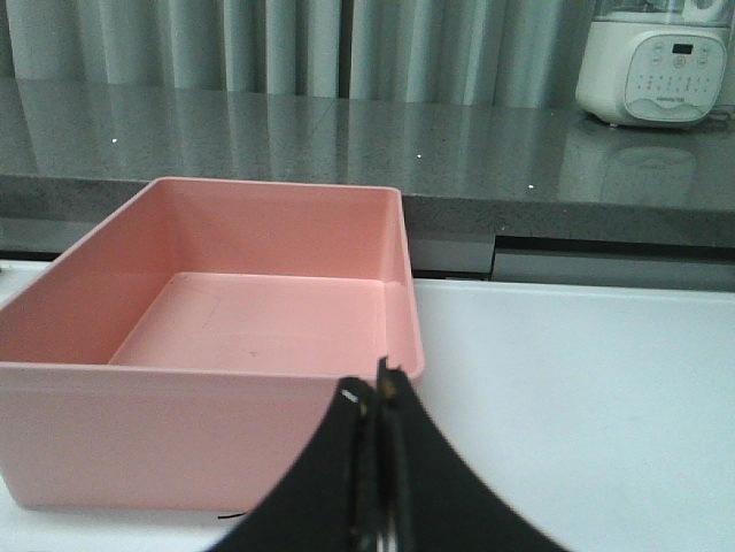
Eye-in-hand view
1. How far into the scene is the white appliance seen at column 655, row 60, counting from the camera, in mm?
It's roughly 880 mm from the lens.
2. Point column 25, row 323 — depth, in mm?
Depth: 345 mm.
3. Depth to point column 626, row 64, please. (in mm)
Maybe 894 mm.
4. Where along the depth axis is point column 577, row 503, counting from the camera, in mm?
Its depth is about 340 mm.
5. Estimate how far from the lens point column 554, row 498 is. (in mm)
It's about 342 mm away.
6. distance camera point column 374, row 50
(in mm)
It's 1137 mm away.
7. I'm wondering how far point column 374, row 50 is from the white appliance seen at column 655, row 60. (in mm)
roughly 511 mm
